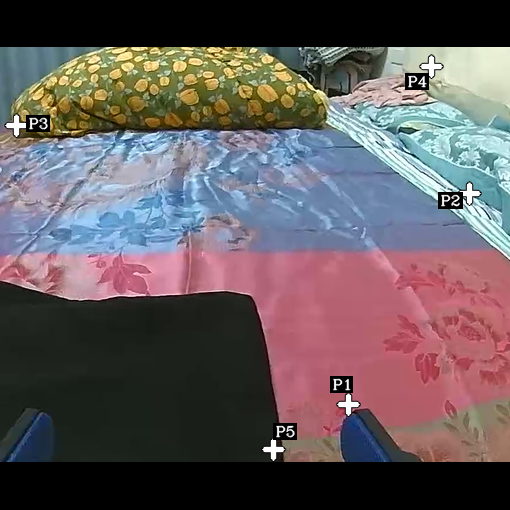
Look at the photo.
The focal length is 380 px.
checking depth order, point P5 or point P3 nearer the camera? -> point P5
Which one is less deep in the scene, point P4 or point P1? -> point P1
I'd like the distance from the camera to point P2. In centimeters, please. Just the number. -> 65.8
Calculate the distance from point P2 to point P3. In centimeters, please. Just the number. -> 127.2
